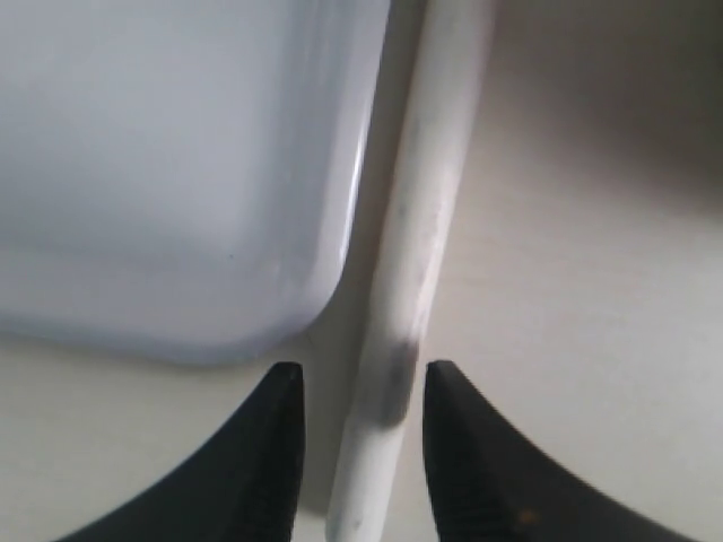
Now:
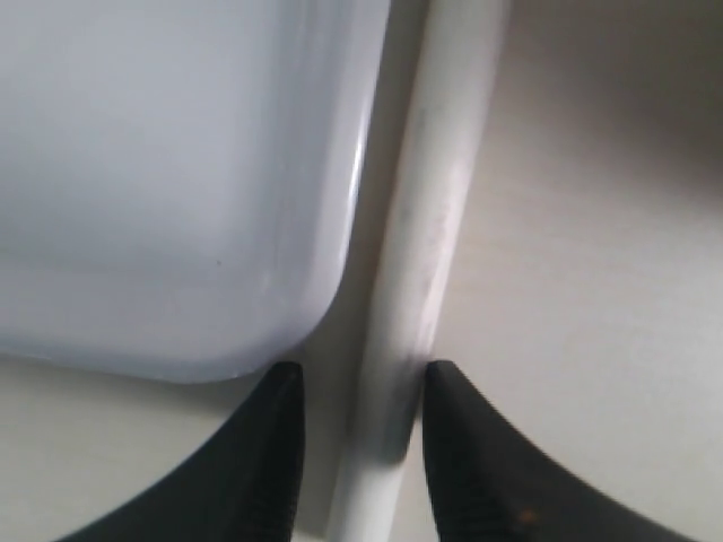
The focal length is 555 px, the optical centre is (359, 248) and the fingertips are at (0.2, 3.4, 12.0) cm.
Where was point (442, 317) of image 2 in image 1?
[434, 308]
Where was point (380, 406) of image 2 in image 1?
[379, 387]
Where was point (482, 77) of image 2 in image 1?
[470, 90]
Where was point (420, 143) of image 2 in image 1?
[415, 149]
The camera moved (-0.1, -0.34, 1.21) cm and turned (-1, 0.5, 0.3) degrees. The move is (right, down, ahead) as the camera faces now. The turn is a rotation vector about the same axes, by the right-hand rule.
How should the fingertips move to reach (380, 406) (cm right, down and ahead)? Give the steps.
In image 1: (379, 387)
Lens distortion: small
With the camera's turn undone = (379, 387) rotated by (1, -0.5, -0.3) degrees = (375, 377)
Parallax in y = 377 - 406 = -29 px
Pixels from centre = 377 - 248 = 129 px
Depth = (focal length · move down - pixels from centre · move ahead) / parallax = (555 · (-0.34) - 129 · 1.21) / (-29) = (-188.7 - 156.09) / (-29) = -344.79 / (-29) = 11.9 cm
Right of the camera = (x - centre x) · depth / focal length = (380 - 359) · 11.9 / 555 = 0.5 cm
Down from the camera = (y - centre y) · depth / focal length = (406 - 248) · 11.9 / 555 = 3.4 cm
Offset = (right, down, depth) - fingertips = (0.5, 3.4, 11.9) - (0.2, 3.4, 12.0) = (0.3, 0.0, -0.1) cm
Would the fingertips close on that exact spot? yes
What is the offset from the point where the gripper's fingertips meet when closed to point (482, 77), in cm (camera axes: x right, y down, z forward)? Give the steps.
In image 1: (470, 90)
Lens distortion: small
With the camera's turn undone = (470, 90) rotated by (1, -0.5, -0.3) degrees = (465, 79)
Parallax in x = 465 - 482 = -17 px
Pixels from centre = 465 - 359 = 106 px
Depth = (focal length · move right - pixels from centre · move ahead) / parallax = (555 · (-0.1) - 106 · 1.21) / (-17) = (-55.5 - 128.26) / (-17) = -183.76 / (-17) = 10.8 cm
Right of the camera = (x - centre x) · depth / focal length = (482 - 359) · 10.8 / 555 = 2.4 cm
Down from the camera = (y - centre y) · depth / focal length = (77 - 248) · 10.8 / 555 = -3.3 cm
Offset = (right, down, depth) - fingertips = (2.4, -3.3, 10.8) - (0.2, 3.4, 12.0) = (2.2, -6.7, -1.2) cm
Would the fingertips close on that exact spot? no
